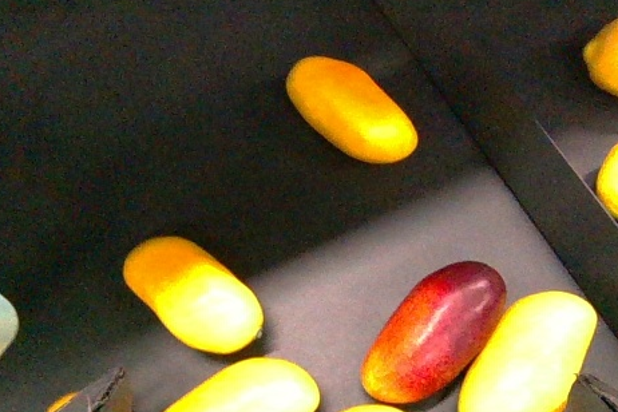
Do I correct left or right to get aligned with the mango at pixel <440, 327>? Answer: Right
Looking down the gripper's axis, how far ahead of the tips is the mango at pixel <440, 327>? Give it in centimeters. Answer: 21 cm
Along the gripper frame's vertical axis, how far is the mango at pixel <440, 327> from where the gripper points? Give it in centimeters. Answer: Down: 14 cm
